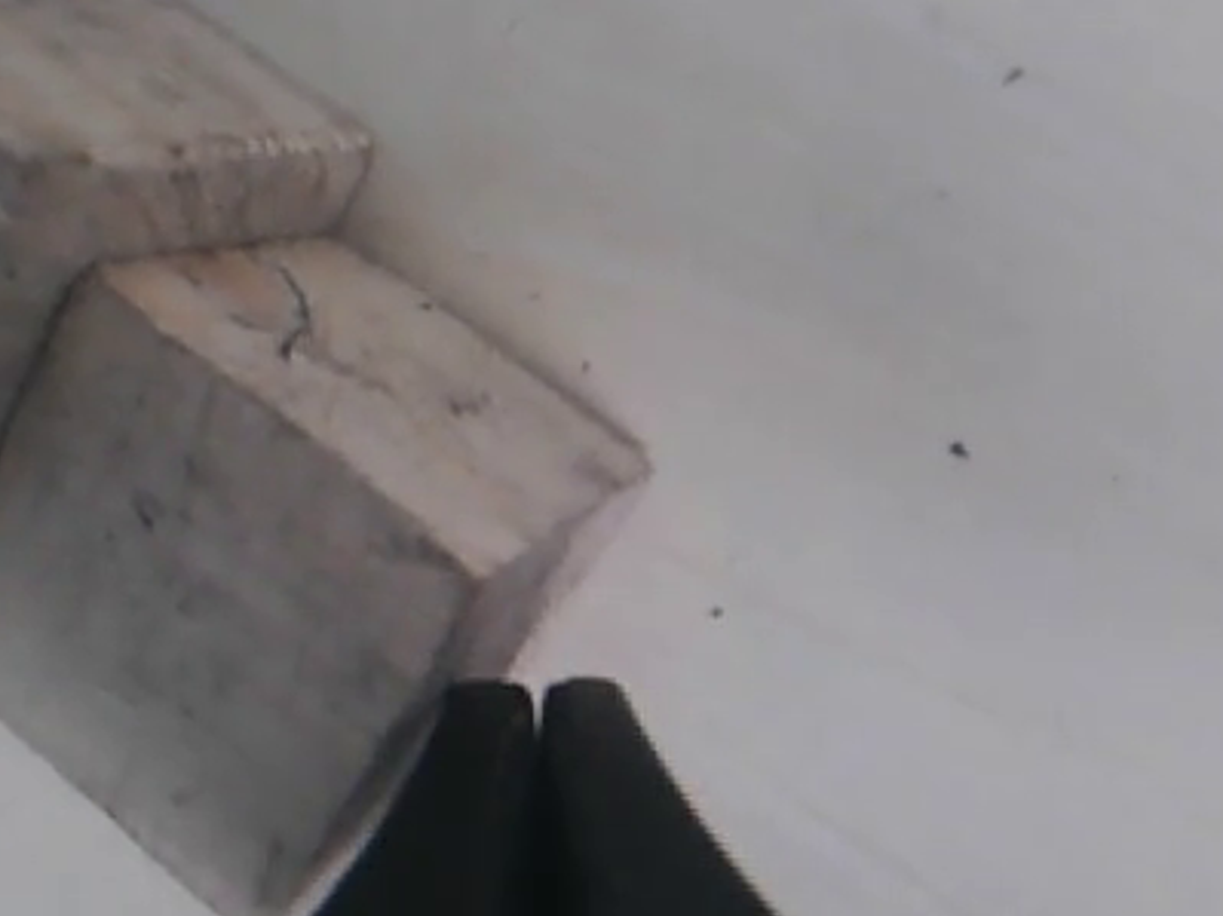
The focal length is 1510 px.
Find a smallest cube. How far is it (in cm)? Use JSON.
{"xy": [255, 598], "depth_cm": 11.0}
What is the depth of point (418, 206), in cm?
14.3
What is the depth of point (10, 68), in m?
0.110
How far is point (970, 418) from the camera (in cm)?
12.8
